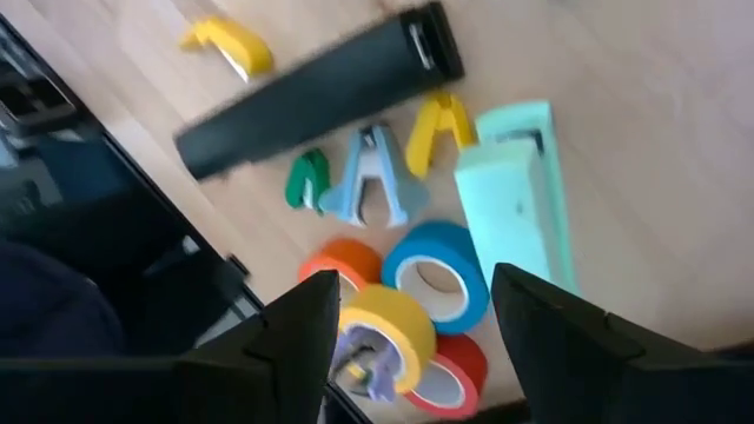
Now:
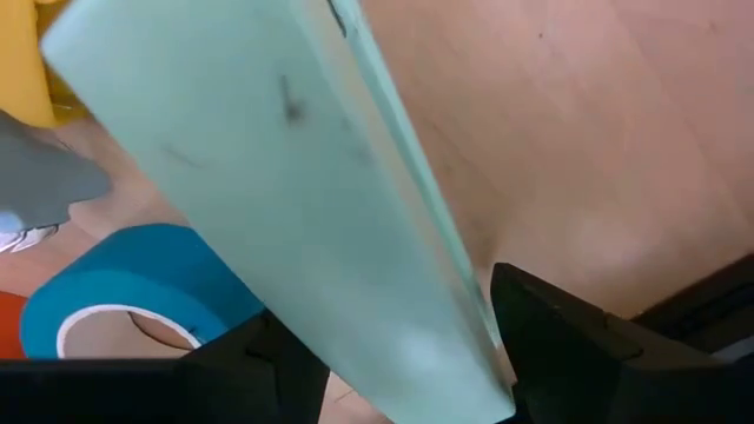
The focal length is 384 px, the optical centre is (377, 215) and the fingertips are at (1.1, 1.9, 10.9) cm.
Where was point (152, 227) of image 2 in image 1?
[442, 221]
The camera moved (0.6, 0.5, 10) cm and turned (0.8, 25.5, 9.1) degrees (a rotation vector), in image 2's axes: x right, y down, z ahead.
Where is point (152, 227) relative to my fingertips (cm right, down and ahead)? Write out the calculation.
Same point in image 1: (442, 221)
Lens distortion: small
Without the rotation = (442, 221) rotated by (-0.8, -25.5, -9.1) degrees = (269, 230)
Disparity in x = 269 - 152 = 117 px
Pixels from centre = 269 - 377 = -108 px
Depth = (focal length · move right - pixels from centre · move ahead) / disparity = (384 · 0.6 - (-108) · 10) / 117 = (230.4 - (-1080)) / 117 = 1310.4 / 117 = 11.2 cm
Right of the camera = (x - centre x) · depth / focal length = (152 - 377) · 11.2 / 384 = -6.6 cm
Down from the camera = (y - centre y) · depth / focal length = (227 - 215) · 11.2 / 384 = 0.3 cm
Offset = (right, down, depth) - fingertips = (-6.6, 0.3, 11.2) - (1.1, 1.9, 10.9) = (-7.7, -1.6, 0.3) cm
Is that point where the fingertips would close? no
